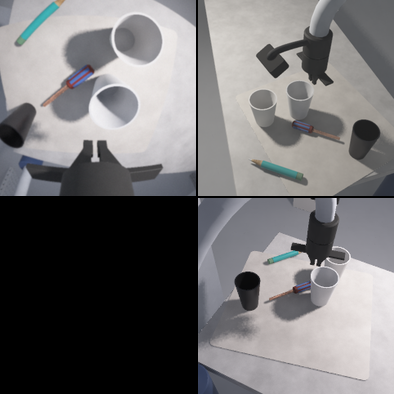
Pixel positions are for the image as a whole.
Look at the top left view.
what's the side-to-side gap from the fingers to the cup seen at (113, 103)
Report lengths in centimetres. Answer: It's 4.2 centimetres right.
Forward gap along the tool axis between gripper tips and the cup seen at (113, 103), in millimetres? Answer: About 120 millimetres, forward only.
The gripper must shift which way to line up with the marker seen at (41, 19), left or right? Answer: My answer: left.
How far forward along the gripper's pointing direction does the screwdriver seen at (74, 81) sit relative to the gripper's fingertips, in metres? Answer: 0.130 metres in the pointing direction.
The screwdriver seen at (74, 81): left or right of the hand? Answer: Going by the photo, left.
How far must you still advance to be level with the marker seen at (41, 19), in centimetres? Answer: 13.9 centimetres forward.
